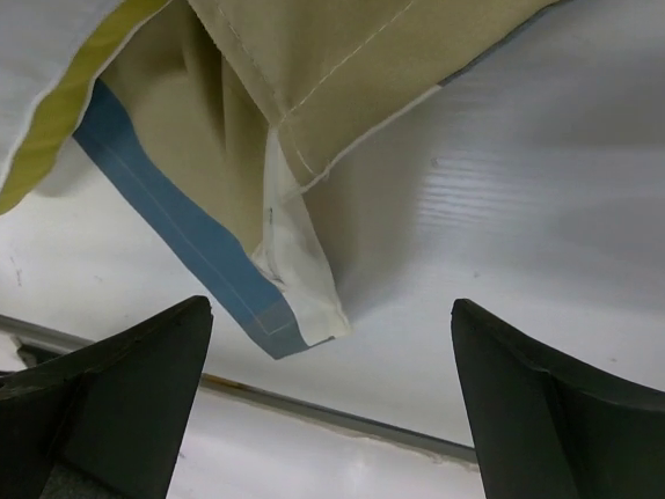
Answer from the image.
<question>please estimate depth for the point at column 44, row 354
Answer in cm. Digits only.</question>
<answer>49.0</answer>
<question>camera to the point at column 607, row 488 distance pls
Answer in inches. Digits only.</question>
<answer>2.4</answer>
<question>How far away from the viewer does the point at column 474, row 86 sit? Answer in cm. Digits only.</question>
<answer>17.8</answer>
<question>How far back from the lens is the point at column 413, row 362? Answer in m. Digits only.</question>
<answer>0.272</answer>
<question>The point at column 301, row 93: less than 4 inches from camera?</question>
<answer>nope</answer>
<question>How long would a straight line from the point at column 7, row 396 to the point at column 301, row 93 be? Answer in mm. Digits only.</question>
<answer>98</answer>
